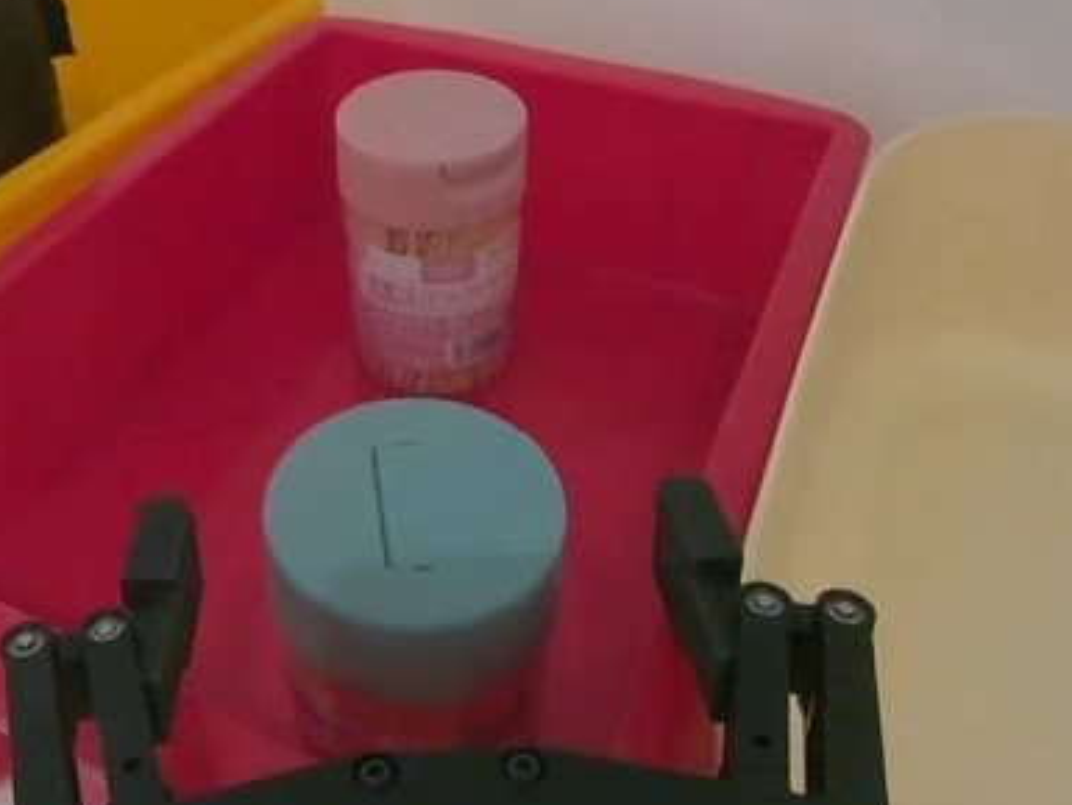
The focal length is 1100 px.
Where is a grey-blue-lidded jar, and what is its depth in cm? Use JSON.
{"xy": [419, 519], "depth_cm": 17.6}
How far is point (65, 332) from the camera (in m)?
0.277
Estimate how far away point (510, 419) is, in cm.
30.7
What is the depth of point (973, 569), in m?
0.266
